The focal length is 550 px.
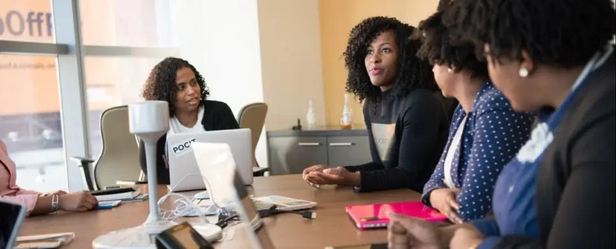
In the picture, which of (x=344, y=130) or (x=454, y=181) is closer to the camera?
(x=454, y=181)

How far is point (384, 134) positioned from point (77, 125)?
2.94 m

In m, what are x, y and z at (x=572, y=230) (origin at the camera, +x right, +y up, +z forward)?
(0.38, -0.15, 0.80)

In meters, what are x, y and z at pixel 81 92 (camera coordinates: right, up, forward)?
(-1.79, 0.26, 4.36)

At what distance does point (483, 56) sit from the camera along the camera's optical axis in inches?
40.5

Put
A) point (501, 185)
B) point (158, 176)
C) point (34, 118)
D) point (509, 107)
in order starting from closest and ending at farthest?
point (501, 185), point (509, 107), point (158, 176), point (34, 118)

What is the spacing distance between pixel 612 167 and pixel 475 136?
0.71 meters

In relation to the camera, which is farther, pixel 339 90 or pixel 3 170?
pixel 339 90

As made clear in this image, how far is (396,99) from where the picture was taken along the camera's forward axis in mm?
2291

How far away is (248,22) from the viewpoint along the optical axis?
4.57 m

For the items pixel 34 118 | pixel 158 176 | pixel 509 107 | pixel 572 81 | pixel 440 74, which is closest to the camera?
pixel 572 81

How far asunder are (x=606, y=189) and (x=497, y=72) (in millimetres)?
308

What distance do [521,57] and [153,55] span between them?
4451mm

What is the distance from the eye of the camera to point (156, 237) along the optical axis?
1.14 meters

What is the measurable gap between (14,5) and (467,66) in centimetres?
364

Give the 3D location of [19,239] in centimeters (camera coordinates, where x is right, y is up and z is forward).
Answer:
(-84, -34, 161)

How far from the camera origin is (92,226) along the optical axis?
1773 millimetres

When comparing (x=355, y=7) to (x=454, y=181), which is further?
(x=355, y=7)

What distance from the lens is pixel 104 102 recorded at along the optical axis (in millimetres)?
4684

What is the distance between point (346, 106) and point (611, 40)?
3718mm

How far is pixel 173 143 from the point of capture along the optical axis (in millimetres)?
2172

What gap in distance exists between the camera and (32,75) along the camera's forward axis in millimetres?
4168

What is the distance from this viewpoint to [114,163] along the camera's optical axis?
12.6 feet
